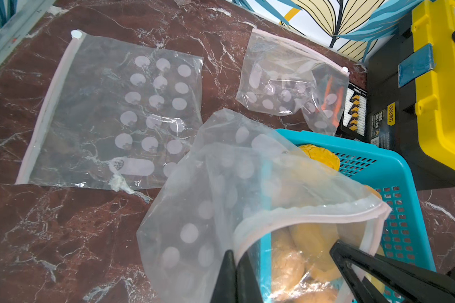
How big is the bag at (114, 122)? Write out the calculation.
True size: about 25.6 cm
Edge pixels: (101, 188), (132, 43)
Apparent size = sqrt((132 - 101)^2 + (188 - 43)^2) = 148 px
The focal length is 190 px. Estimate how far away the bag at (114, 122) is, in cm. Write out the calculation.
Depth = focal length * true size / apparent size = 190 * 25.6 / 148 = 32.9 cm
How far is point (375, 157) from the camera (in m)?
0.319
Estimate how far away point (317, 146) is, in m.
0.288
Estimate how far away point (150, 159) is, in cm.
31.4
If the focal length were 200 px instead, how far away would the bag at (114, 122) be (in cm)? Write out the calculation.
Depth = focal length * true size / apparent size = 200 * 25.6 / 148 = 34.6 cm
